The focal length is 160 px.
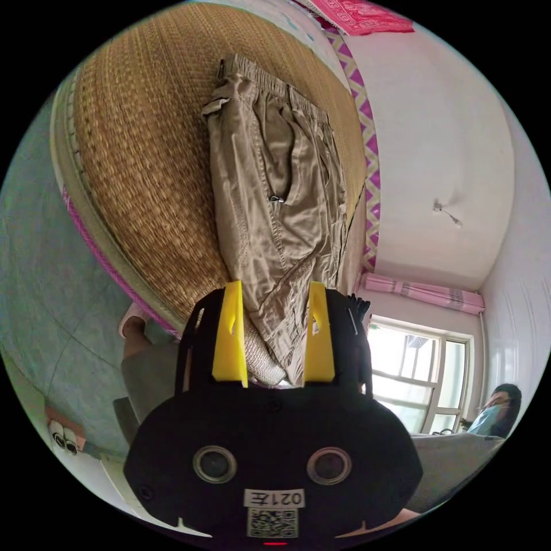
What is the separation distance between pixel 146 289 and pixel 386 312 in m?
2.375

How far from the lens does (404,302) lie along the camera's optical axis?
180.8cm

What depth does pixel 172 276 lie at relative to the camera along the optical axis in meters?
0.124

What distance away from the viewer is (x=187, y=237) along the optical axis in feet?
0.424

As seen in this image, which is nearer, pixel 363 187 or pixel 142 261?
pixel 142 261

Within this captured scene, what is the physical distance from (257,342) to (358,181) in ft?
4.064

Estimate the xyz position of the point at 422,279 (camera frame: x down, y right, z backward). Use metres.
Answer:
(-0.008, 2.163, -1.821)

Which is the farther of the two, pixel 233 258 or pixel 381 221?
pixel 381 221

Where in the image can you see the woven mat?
(143, 149)

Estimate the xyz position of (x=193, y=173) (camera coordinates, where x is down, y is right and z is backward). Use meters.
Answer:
(-0.098, -0.077, -0.119)

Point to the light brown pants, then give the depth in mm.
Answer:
(275, 195), 202 mm

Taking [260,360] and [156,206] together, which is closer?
[156,206]

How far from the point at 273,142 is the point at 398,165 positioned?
1.870 m

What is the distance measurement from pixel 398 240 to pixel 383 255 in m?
0.321

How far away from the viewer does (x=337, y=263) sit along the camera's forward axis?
0.606m

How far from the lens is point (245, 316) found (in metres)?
0.210

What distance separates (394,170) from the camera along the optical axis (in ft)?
3.897

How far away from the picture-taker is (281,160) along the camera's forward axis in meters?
0.184

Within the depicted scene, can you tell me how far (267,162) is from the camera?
17.2 centimetres
